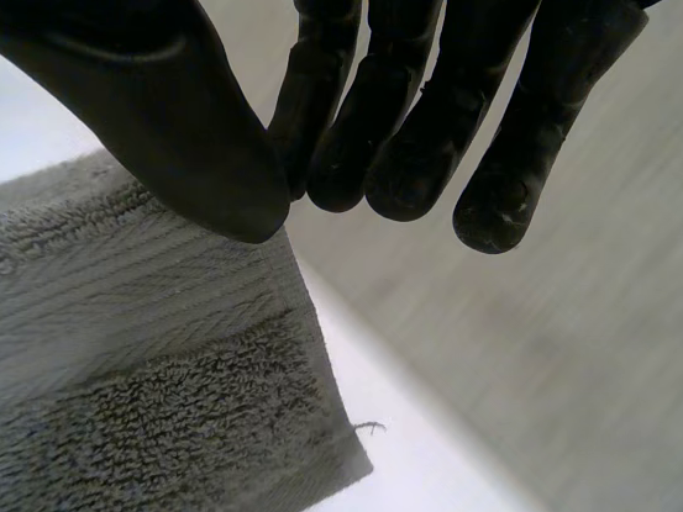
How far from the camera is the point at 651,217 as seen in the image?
0.495m

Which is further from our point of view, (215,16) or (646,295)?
(215,16)

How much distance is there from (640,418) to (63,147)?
2.327 ft

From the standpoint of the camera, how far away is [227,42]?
694 millimetres

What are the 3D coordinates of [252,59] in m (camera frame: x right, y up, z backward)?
(-0.125, 0.275, -0.679)

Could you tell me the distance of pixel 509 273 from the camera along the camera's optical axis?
0.568m

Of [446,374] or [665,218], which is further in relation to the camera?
[446,374]

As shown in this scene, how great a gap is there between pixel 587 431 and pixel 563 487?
0.267ft

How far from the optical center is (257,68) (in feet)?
2.221

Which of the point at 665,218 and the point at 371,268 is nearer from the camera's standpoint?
the point at 665,218

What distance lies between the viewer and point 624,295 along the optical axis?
1.698 ft

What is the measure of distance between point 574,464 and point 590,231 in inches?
10.86

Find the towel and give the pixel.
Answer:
(121, 381)

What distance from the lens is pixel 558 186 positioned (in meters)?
0.529

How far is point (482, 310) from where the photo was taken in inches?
23.21

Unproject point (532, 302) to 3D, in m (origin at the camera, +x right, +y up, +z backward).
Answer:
(0.221, -0.054, -0.561)

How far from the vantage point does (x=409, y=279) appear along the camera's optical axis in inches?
24.65

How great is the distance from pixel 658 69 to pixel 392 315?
0.397 meters
